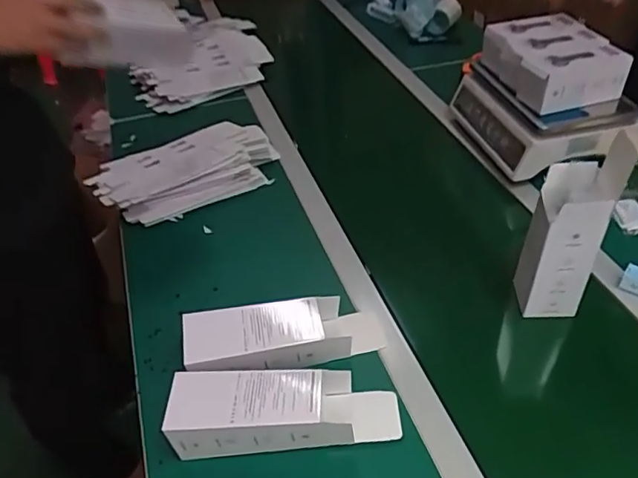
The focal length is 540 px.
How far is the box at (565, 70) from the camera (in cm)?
93.7
